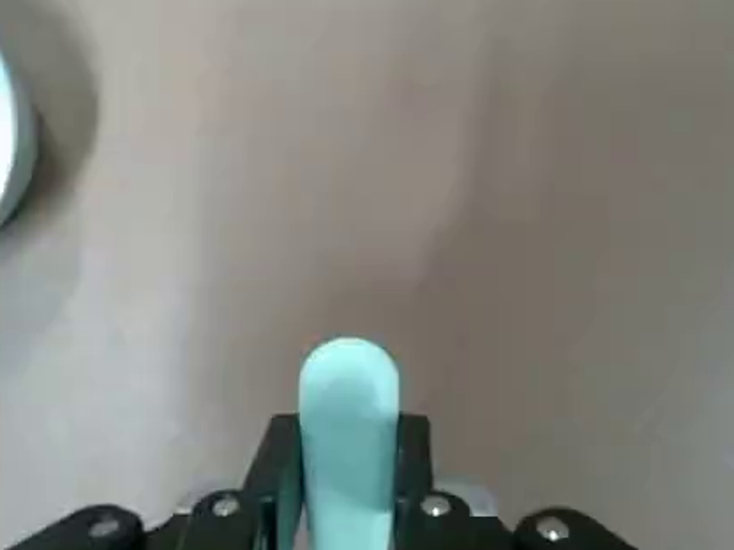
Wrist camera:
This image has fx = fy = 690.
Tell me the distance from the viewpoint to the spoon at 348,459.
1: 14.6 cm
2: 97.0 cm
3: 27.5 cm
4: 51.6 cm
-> 1
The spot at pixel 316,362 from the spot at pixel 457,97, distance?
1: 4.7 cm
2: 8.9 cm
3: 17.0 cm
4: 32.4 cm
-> 3
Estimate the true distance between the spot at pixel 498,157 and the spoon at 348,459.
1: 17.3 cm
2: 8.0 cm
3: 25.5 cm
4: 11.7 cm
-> 1
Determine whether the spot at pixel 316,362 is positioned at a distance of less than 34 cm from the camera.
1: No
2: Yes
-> 2
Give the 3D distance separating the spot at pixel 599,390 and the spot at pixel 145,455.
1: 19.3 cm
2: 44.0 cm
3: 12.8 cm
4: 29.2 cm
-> 1
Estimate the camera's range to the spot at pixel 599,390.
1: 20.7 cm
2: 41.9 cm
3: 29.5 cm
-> 3
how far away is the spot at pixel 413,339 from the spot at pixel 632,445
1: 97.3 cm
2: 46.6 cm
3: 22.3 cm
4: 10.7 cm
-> 4
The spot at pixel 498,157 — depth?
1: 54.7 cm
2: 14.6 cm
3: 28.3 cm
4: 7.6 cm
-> 3
